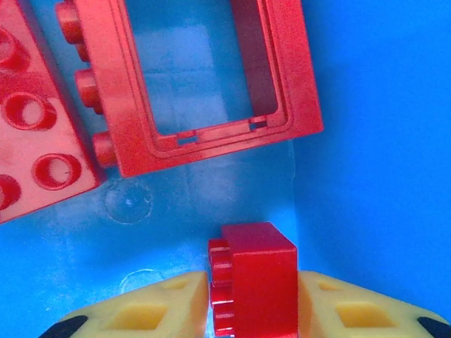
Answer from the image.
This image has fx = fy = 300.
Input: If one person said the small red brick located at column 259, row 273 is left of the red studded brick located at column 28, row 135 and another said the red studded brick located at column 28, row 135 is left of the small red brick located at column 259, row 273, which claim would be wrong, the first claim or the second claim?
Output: the first claim
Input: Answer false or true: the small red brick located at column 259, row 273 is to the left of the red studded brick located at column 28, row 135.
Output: false
